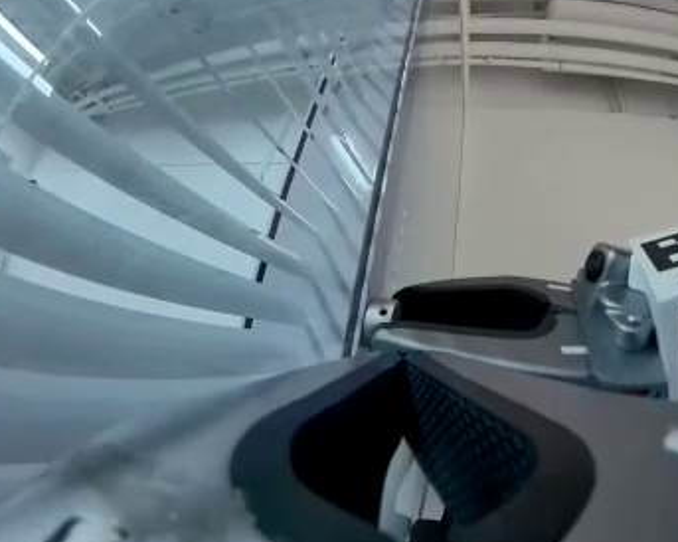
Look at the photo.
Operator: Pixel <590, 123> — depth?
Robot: ~1290 millimetres
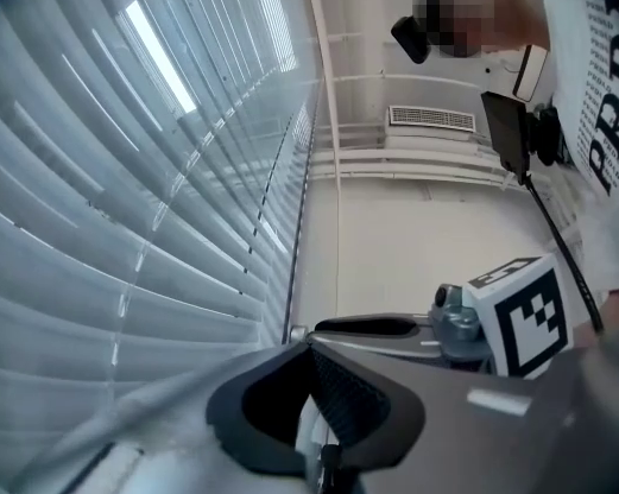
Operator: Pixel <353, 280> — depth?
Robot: ~1523 millimetres
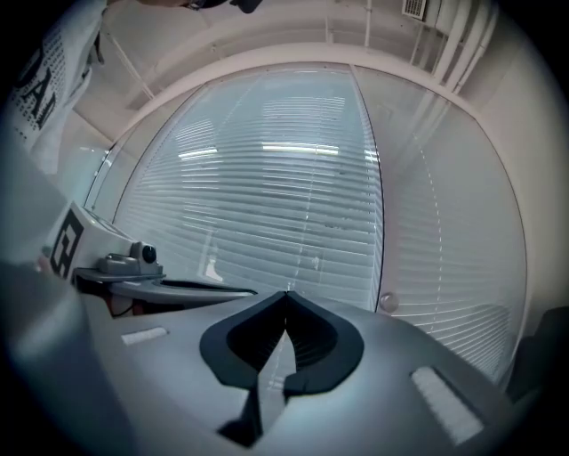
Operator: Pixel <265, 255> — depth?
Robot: ~267 millimetres
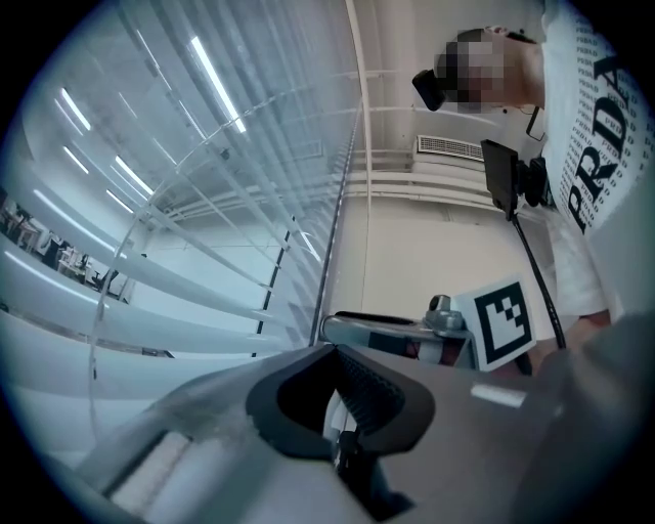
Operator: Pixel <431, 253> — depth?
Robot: ~1560 millimetres
